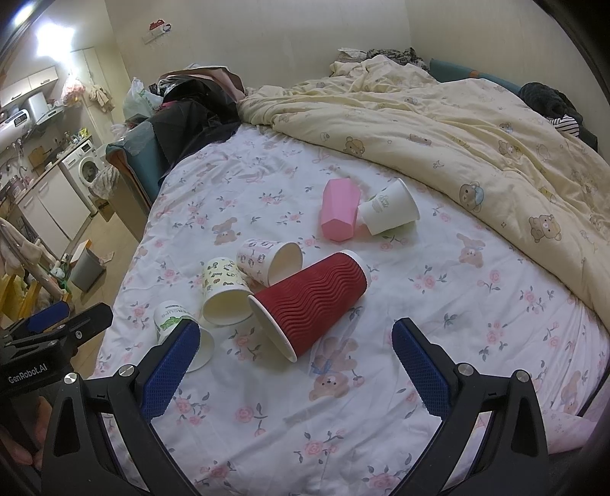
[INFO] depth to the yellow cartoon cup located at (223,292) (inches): 10
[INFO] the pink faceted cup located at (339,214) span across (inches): 2
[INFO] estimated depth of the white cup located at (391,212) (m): 0.32
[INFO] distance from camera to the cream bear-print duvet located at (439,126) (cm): 45
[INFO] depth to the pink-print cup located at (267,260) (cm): 28
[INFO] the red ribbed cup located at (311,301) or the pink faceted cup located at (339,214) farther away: pink faceted cup
